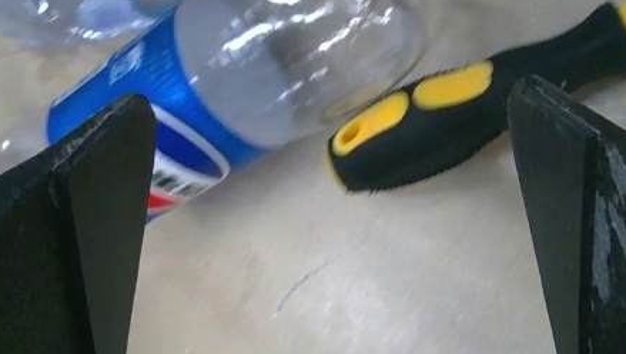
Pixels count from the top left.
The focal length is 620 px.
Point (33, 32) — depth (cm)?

27.8 cm.

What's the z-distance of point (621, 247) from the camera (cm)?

9.1 cm.

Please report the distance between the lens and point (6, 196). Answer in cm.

8.8 cm.

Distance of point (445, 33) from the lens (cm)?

20.2 cm.

